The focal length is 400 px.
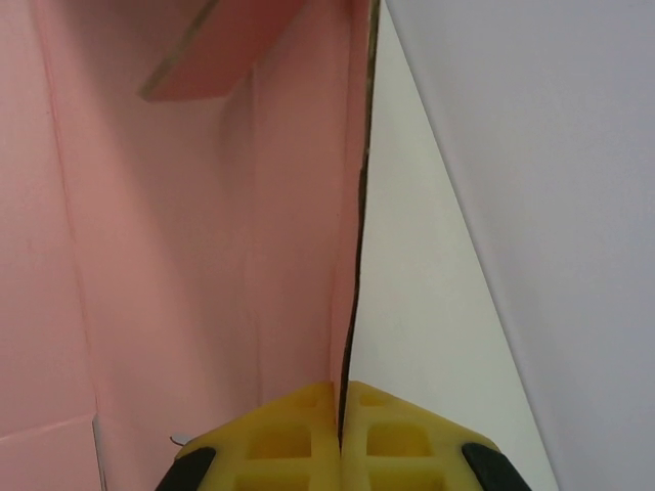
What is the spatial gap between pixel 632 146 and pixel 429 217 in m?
0.180

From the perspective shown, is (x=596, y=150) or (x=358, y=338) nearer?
(x=358, y=338)

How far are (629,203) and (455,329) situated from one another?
0.188 metres

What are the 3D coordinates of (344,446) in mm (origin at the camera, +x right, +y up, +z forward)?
(2, -33, 64)

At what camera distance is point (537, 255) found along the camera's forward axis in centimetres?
41.1

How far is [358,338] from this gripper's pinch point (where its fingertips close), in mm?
192

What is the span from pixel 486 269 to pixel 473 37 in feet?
0.809

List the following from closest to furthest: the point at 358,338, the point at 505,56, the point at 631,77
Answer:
the point at 358,338
the point at 631,77
the point at 505,56

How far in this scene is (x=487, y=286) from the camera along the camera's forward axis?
1.471 ft

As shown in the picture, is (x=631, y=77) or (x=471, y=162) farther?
(x=471, y=162)

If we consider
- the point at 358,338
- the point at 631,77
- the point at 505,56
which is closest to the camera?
the point at 358,338

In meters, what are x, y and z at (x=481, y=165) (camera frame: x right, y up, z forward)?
(0.164, 0.086, 0.430)

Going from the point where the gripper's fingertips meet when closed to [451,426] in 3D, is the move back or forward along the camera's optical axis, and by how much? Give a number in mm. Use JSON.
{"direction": "back", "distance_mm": 25}

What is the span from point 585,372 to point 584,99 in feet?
0.877

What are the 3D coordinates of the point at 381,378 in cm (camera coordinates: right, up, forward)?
(3.7, -9.6, 28.7)

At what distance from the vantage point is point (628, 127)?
339 mm

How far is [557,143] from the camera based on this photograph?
379mm

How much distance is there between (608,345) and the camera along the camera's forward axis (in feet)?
1.260

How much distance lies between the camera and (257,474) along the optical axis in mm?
59

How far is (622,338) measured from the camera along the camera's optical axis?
0.374 meters

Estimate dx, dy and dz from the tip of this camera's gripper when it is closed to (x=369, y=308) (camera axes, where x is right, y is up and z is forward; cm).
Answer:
(2.9, -1.1, 20.2)

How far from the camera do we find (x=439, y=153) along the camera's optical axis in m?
0.425

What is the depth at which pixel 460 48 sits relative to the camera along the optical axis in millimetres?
421

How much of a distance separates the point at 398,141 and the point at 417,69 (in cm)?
12.5

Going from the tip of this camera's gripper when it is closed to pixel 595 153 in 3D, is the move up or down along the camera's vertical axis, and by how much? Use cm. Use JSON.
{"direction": "up", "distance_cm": 11.9}

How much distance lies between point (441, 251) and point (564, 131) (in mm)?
161

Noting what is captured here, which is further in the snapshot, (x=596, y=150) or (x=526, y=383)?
(x=526, y=383)
